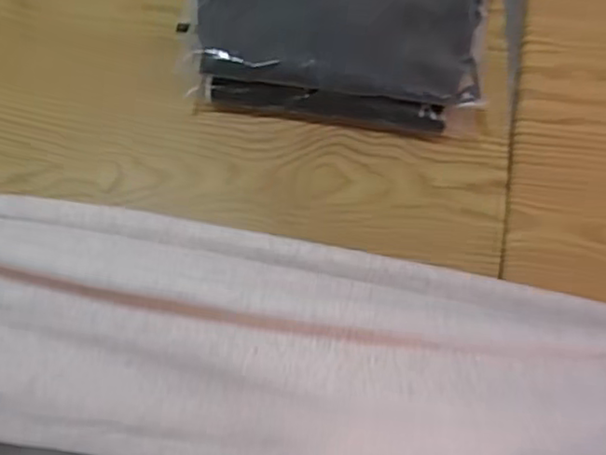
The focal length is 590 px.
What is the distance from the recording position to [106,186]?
25.56 inches

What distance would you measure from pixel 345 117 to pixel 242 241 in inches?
9.71

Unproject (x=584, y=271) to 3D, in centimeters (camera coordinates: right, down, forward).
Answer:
(31.2, 5.6, 69.3)

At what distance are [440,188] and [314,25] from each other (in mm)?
216

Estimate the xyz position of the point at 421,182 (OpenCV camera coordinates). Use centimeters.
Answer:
(12.5, -4.3, 66.7)

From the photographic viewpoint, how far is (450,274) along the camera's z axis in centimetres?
48.8

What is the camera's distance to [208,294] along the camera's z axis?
0.411 metres

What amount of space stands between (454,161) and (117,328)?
16.17 inches

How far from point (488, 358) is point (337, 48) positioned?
1.128 ft

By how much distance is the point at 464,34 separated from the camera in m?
0.647

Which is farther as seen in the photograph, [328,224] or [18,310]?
[328,224]

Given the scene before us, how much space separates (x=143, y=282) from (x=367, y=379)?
20.2 cm

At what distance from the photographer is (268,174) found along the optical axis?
66.0cm

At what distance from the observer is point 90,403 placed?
445 mm

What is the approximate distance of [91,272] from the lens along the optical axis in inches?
15.79

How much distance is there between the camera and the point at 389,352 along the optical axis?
48.3cm

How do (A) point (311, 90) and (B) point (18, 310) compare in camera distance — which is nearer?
(B) point (18, 310)

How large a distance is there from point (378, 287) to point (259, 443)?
0.173 meters

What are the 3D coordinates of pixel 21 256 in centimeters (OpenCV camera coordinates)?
(-19.6, 2.2, 39.1)

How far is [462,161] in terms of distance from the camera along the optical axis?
26.66 inches
